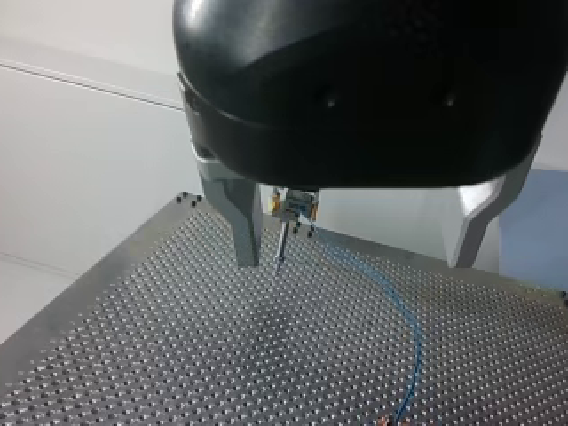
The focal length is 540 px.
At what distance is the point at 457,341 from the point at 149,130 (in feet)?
3.660

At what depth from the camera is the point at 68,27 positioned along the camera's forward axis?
5.744 ft

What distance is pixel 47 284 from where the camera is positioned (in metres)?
1.866

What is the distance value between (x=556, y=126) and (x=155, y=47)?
1.195 m

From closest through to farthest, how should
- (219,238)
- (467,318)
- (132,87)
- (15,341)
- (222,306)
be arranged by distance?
(15,341)
(222,306)
(467,318)
(219,238)
(132,87)

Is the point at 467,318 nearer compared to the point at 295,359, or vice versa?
the point at 295,359

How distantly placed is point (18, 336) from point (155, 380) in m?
0.181

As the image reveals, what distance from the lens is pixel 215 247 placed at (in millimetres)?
945

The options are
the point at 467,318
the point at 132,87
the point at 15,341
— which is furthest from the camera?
the point at 132,87

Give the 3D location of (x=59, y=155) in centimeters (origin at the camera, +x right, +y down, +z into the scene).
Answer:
(-69.1, -17.7, 171.8)

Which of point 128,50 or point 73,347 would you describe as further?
point 128,50

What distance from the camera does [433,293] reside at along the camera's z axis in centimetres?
92.9

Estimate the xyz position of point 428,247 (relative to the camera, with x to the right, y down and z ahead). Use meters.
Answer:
(0.399, 0.095, 1.467)

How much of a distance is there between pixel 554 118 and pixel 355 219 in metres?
0.603

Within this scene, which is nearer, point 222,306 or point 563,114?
point 222,306

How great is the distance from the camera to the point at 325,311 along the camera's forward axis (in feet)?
2.712

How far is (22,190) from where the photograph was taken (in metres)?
1.811

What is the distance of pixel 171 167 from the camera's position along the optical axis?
163.7cm

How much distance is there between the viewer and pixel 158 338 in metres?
0.714

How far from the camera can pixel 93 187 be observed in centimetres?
173.5

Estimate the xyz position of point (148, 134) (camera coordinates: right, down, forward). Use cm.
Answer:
(-39.5, -23.0, 160.8)

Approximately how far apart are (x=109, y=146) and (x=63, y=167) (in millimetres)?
191

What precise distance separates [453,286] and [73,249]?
1.355 m
